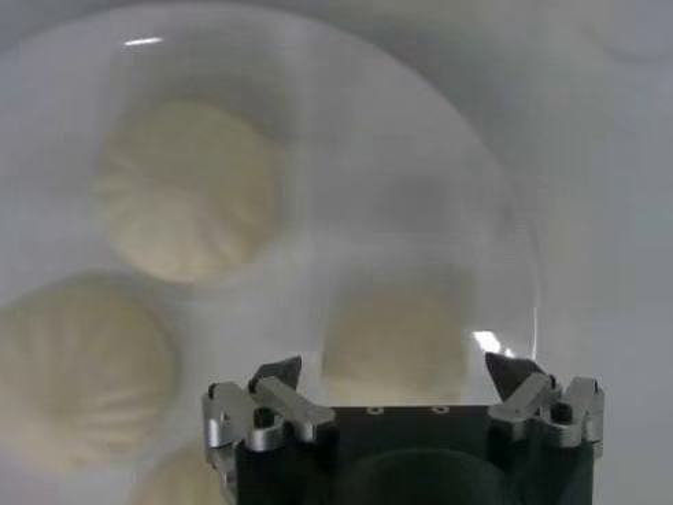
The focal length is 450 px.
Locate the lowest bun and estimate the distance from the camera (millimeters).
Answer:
[178,483], 230 millimeters

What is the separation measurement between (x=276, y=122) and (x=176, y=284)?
0.093 metres

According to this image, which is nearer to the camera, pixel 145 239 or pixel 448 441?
pixel 448 441

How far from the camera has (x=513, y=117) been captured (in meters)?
0.255

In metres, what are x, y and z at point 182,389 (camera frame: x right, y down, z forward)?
(-0.076, 0.068, 0.232)

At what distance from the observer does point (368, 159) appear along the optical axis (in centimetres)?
23.3

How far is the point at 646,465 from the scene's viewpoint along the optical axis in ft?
0.979

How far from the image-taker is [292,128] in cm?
22.7

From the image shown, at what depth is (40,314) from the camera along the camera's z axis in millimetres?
214

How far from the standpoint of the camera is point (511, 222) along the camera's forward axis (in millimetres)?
243

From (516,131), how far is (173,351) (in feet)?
0.727

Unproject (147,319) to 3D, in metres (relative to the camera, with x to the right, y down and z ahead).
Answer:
(-0.090, 0.032, 0.224)

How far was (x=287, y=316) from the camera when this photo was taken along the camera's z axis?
0.780 ft

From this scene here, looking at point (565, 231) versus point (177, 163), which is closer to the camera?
point (177, 163)

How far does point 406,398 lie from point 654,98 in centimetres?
24.4

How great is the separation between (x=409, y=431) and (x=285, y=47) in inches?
6.91

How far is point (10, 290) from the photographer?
214 millimetres
